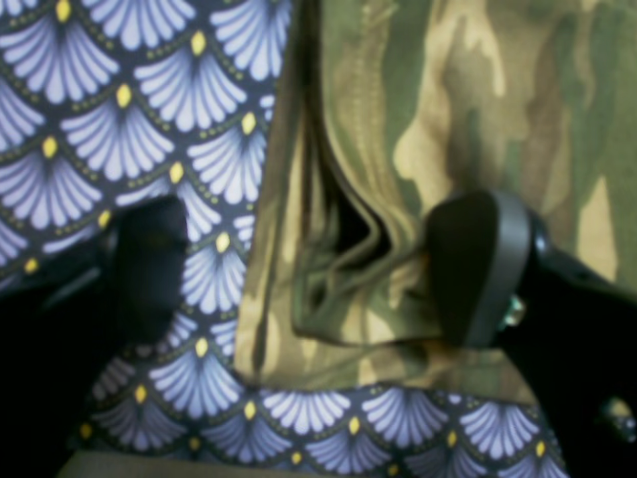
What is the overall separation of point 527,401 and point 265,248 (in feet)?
0.380

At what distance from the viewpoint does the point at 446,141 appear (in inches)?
4.80

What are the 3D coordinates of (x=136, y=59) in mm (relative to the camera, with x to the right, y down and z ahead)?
(-57, -56, 111)

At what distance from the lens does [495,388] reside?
0.450ft

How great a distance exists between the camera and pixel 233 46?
0.373 ft

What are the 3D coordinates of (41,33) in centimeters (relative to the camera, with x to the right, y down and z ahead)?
(-8.4, -6.2, 10.7)

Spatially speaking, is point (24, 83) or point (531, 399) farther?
point (531, 399)

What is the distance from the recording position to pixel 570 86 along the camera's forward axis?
0.121 m

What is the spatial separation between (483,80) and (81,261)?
0.405 ft

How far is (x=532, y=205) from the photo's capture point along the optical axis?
0.126 meters

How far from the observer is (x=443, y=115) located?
12.0 centimetres

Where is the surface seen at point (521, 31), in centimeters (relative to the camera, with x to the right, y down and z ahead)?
(6.5, -6.7, 11.7)

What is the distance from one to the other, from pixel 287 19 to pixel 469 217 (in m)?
0.084

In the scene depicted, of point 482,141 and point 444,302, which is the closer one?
point 444,302

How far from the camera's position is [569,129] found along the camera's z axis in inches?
4.83

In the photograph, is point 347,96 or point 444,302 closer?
point 444,302

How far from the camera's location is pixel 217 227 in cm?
12.3

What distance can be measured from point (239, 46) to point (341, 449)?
0.149 m

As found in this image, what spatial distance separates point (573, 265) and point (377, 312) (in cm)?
6.3

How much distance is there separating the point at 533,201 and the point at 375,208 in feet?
0.192

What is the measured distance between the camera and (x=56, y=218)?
0.385 ft
